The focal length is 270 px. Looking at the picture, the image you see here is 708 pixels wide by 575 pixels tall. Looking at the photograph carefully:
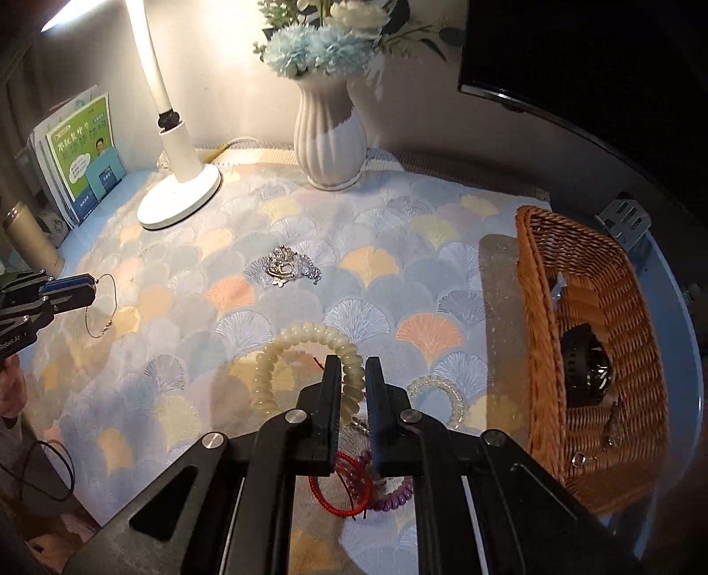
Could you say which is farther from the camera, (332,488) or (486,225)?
(486,225)

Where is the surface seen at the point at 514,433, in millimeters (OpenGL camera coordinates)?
(132, -114, -172)

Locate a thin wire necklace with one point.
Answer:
[103, 305]

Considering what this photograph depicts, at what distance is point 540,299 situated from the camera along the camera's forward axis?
169 mm

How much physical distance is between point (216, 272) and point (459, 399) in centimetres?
27.0

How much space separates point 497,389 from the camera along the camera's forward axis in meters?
0.20

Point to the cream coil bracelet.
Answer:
[301, 354]

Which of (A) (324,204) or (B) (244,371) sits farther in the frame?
(A) (324,204)

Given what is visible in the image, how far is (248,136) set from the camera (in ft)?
1.30

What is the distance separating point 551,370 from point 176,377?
0.986 ft

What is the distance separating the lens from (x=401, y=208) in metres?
0.32

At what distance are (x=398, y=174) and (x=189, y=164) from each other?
1.096ft

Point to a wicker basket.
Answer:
(620, 319)

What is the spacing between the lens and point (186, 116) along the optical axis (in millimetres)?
363

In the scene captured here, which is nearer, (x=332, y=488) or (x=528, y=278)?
(x=332, y=488)

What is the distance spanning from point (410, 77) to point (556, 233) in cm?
27.5

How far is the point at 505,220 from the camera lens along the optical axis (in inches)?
12.38

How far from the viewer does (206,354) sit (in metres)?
0.22

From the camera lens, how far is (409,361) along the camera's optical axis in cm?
21.4

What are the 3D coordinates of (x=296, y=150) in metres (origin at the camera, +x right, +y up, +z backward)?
(-0.071, 0.182, -0.307)
